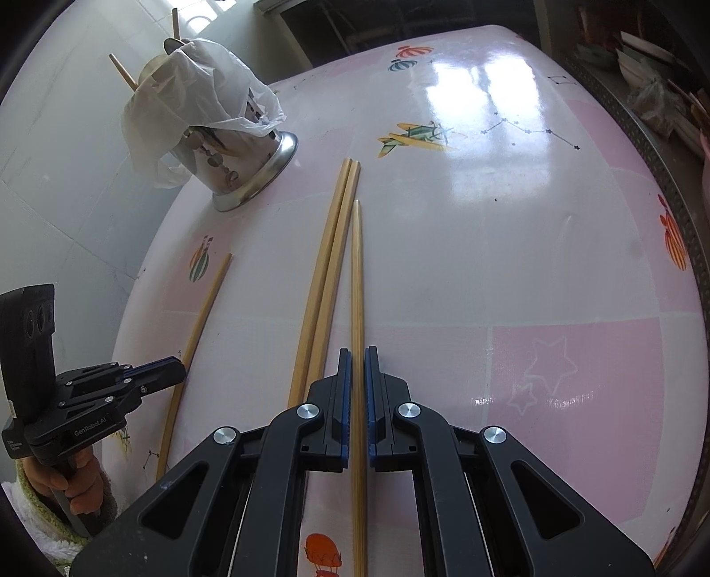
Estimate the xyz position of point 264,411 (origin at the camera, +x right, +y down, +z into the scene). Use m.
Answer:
(-0.056, 0.068, 0.139)

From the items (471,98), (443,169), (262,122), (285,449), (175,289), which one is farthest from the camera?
(175,289)

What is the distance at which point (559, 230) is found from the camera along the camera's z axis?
11.5cm

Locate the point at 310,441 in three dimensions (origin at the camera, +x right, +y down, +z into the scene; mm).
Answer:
(-15, 43, 69)

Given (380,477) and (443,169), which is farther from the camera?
(443,169)

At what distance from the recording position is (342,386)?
0.092m

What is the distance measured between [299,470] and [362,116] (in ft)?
0.919

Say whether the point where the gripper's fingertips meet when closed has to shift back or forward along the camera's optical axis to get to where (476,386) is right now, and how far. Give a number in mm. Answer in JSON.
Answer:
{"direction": "back", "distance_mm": 25}

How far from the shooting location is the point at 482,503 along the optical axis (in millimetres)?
52

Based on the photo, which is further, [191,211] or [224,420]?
[191,211]

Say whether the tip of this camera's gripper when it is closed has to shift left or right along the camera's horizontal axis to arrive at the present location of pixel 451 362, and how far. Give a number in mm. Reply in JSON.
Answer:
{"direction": "right", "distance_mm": 38}

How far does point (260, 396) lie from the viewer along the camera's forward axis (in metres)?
0.144

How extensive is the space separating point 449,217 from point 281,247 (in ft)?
0.385

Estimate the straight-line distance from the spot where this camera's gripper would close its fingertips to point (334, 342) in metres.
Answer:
0.022

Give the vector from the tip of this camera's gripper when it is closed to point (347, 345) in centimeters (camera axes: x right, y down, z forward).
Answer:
(-0.9, -0.9, 0.8)

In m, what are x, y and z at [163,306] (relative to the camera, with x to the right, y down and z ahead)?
(-0.213, 0.015, 0.235)

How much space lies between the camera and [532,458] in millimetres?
52

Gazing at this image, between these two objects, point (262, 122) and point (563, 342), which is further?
point (262, 122)

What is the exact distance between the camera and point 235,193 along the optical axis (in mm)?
239

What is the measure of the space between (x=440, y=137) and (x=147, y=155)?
24.6 centimetres

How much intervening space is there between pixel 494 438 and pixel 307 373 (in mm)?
101

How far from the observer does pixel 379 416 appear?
0.078m

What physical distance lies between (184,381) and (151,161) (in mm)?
191

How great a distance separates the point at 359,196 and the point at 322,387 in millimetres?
133

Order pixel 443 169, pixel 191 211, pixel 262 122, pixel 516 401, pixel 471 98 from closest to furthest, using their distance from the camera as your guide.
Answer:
pixel 516 401 < pixel 443 169 < pixel 471 98 < pixel 262 122 < pixel 191 211

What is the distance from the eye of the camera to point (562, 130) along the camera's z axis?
13.6 centimetres

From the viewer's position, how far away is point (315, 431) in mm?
73
